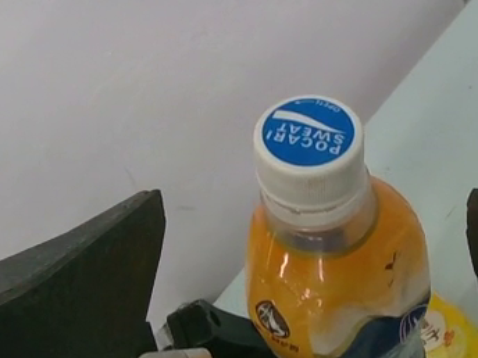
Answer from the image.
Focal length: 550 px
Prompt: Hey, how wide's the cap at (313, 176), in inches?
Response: 1.1 in

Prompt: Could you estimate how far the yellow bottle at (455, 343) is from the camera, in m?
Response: 0.498 m

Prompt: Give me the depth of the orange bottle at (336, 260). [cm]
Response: 15.5 cm

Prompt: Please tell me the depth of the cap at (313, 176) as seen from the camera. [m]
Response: 0.132 m

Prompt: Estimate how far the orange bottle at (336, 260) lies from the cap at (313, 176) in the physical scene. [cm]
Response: 3.5 cm

